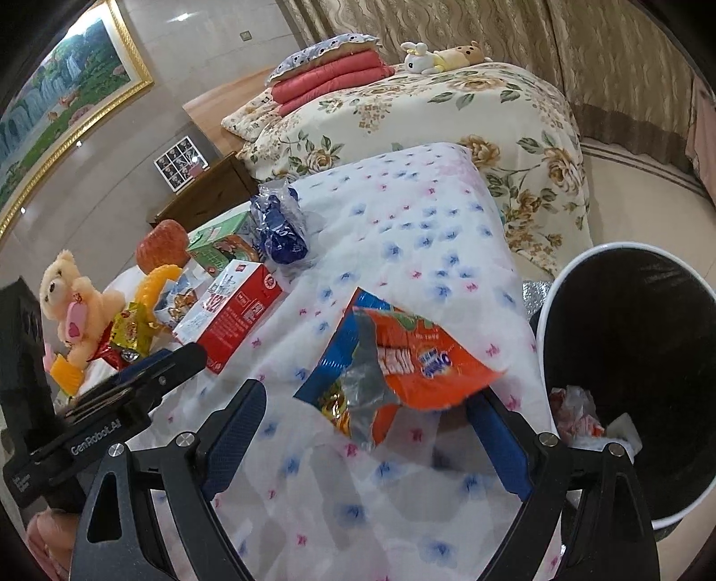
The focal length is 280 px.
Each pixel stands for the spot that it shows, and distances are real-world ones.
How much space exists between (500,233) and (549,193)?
1.962ft

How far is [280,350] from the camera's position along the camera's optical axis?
0.168 metres

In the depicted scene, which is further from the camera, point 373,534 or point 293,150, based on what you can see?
point 293,150

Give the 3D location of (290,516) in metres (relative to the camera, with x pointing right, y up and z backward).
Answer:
(-0.035, -0.101, -0.101)

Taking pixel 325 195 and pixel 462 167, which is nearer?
pixel 462 167

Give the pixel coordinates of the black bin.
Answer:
[645, 358]

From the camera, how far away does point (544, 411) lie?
9.7cm

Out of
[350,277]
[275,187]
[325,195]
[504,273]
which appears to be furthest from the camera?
[325,195]

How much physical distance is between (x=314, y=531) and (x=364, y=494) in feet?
0.102

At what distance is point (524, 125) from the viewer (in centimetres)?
50.5

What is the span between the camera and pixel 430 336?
0.391 ft

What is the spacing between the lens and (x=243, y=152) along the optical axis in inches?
46.11

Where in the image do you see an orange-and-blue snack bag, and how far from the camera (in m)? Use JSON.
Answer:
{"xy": [403, 367], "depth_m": 0.097}

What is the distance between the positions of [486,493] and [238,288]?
0.189 metres

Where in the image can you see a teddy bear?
[76,300]

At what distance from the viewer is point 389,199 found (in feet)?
0.768

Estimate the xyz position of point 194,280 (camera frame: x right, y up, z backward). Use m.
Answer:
(-0.159, 0.025, -0.224)

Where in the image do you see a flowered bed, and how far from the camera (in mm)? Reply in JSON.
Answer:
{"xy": [439, 112], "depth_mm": 622}

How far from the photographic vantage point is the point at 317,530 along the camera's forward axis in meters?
0.094

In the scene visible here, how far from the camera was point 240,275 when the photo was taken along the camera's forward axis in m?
0.190

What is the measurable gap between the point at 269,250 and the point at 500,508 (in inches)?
8.60
